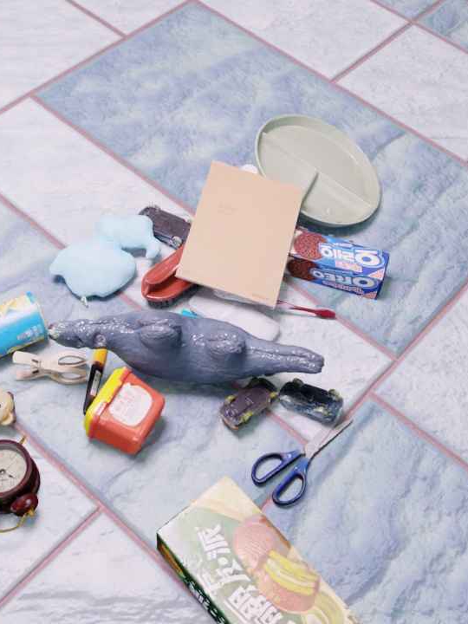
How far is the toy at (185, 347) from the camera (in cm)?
105.7
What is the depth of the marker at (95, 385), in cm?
109.2
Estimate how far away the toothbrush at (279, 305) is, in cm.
117.3
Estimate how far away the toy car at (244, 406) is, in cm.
107.5
